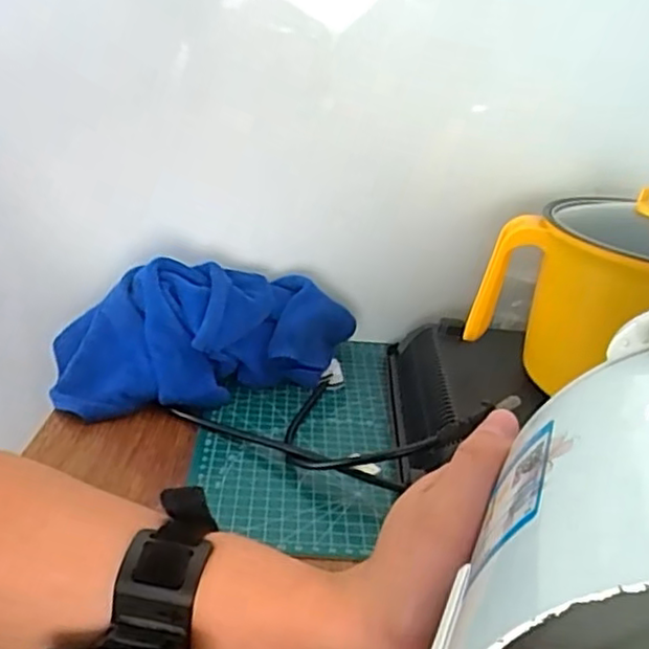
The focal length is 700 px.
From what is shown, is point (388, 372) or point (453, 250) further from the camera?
point (453, 250)

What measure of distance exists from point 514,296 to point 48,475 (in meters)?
0.454

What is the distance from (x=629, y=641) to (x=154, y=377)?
410 millimetres

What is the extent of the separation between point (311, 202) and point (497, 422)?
46.21 inches

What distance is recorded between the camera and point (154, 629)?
0.300 metres

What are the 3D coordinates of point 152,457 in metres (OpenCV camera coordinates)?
(-0.120, 0.093, 0.487)

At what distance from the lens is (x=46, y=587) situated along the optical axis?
30.2 cm

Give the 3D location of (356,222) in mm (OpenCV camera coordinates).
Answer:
(67, -214, 1464)

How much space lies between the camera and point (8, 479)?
338mm

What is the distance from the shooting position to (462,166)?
4.075ft

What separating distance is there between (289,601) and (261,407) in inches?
10.68

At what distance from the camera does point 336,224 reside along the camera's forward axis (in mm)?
1479

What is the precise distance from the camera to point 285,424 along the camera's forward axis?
538 millimetres

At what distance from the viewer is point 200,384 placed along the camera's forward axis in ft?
1.755

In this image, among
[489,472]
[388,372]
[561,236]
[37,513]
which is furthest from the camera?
[388,372]

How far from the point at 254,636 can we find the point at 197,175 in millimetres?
1257

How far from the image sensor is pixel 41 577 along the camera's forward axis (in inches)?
11.96

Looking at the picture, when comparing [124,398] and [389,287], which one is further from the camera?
[389,287]

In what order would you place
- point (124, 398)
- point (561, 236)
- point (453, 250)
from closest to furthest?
point (561, 236)
point (124, 398)
point (453, 250)

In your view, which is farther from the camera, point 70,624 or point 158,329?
point 158,329

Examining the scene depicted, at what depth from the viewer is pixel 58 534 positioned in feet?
1.044

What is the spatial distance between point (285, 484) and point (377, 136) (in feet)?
3.154

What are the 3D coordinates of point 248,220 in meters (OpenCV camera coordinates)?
(-0.163, -0.223, 1.502)
